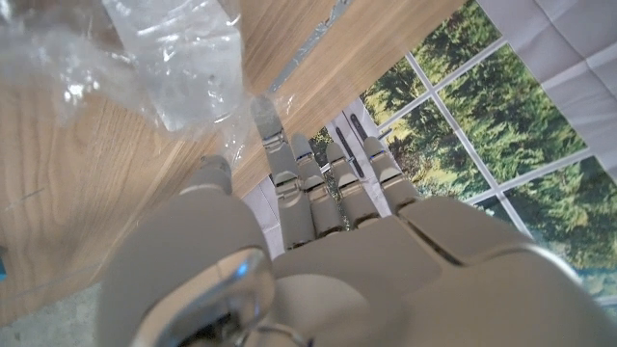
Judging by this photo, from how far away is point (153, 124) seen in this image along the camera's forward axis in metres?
0.21

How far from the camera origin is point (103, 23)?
4.85 inches

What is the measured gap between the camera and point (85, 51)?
5.12 inches

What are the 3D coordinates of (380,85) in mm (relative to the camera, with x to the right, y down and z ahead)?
(162, -181, 452)

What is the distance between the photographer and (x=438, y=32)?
1.277 ft

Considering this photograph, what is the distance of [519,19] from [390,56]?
189mm

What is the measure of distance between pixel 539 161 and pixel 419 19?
0.28 meters

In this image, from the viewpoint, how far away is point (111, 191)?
0.27 m

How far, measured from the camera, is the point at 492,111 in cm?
36.4

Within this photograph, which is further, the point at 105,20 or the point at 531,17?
the point at 531,17

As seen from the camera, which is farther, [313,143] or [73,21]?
[313,143]

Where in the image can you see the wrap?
(178, 66)

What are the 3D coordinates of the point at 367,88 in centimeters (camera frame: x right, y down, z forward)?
(13.8, -17.9, 46.2)

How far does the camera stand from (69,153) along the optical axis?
188 millimetres

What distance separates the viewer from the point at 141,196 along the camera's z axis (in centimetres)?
32.7

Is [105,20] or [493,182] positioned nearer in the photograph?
[105,20]

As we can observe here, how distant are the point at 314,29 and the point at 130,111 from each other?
0.19 m

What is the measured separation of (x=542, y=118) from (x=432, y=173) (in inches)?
6.55
